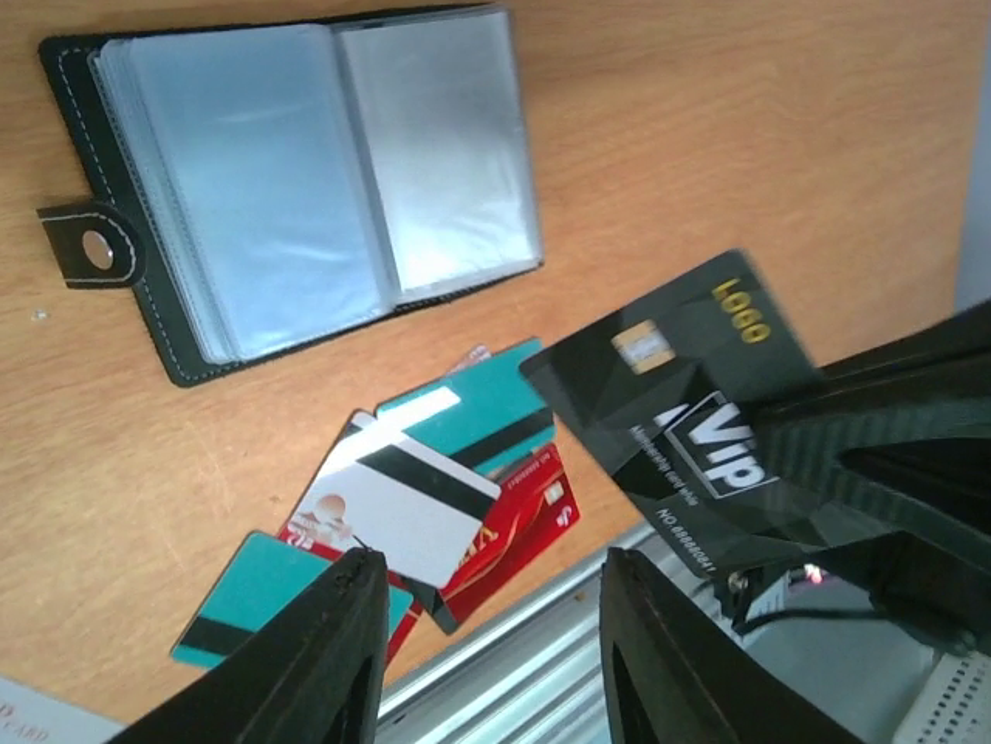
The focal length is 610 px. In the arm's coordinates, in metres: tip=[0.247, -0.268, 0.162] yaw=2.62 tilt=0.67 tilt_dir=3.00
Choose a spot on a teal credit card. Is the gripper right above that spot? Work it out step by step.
Teal credit card: pixel (480, 414)
Going straight down, the gripper lands at: (247, 386)
Offset right in the picture ≈ 0.098 m
Offset up in the picture ≈ -0.027 m
Picture right, in the arm's axes = (cos(yaw), sin(yaw)) = (cos(2.62), sin(2.62)) = (-0.867, 0.498)
Picture up, in the arm's axes = (-sin(yaw), cos(yaw)) = (-0.498, -0.867)
Move = offset right · picture right + offset up · picture up = 0.098 · (-0.867, 0.498) + (-0.027) · (-0.498, -0.867) = (-0.072, 0.072) m
New position = tip + move = (0.247, -0.268) + (-0.072, 0.072) = (0.175, -0.196) m
Distance to move = √((-0.072)² + 0.072²) = 0.102 m
Lined up (within 0.02 m)? 0.102 ≥ 0.02, so no
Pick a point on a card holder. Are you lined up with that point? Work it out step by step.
Card holder: pixel (222, 254)
Going straight down, the gripper lands at: (247, 386)
Offset right in the picture ≈ -0.007 m
Offset up in the picture ≈ 0.047 m
Picture right, in the arm's axes = (cos(yaw), sin(yaw)) = (cos(2.62), sin(2.62)) = (-0.867, 0.498)
Picture up, in the arm's axes = (-sin(yaw), cos(yaw)) = (-0.498, -0.867)
Move = offset right · picture right + offset up · picture up = -0.007 · (-0.867, 0.498) + 0.047 · (-0.498, -0.867) = (-0.017, -0.044) m
New position = tip + move = (0.247, -0.268) + (-0.017, -0.044) = (0.230, -0.312) m
Distance to move = √((-0.017)² + (-0.044)²) = 0.047 m
Lined up (within 0.02 m)? 0.047 ≥ 0.02, so no
